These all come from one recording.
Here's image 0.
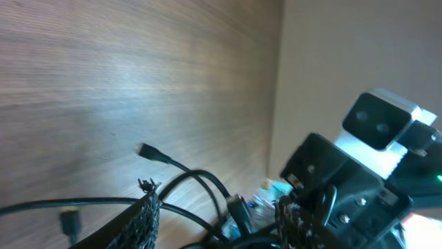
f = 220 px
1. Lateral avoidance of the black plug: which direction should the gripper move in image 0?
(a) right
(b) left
(a) right
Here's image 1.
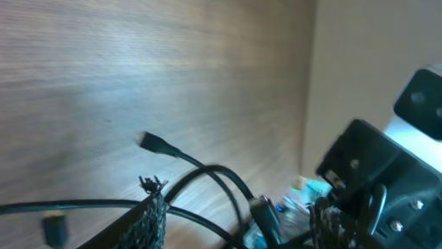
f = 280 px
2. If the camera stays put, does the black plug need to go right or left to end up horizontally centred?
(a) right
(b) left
(a) right
